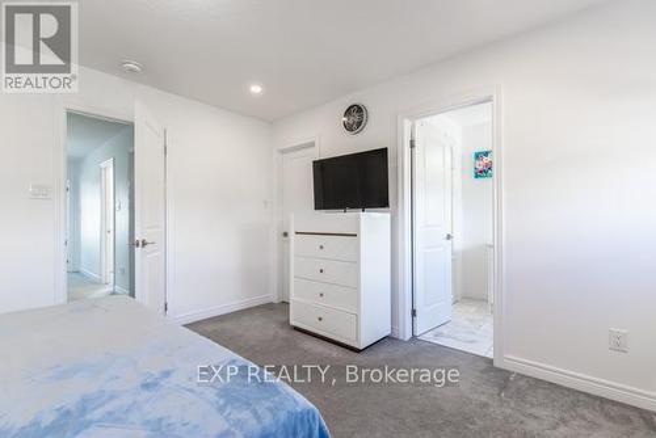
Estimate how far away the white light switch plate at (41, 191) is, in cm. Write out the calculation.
Edges: (29, 191), (50, 191)
Real size ~ 16.4 cm
Size in pixels = 50 - 29 = 21 px
Focal length ~ 300 px
Depth = focal length * real size / size in pixels = 300 * 16.4 / 21 = 234.3 cm
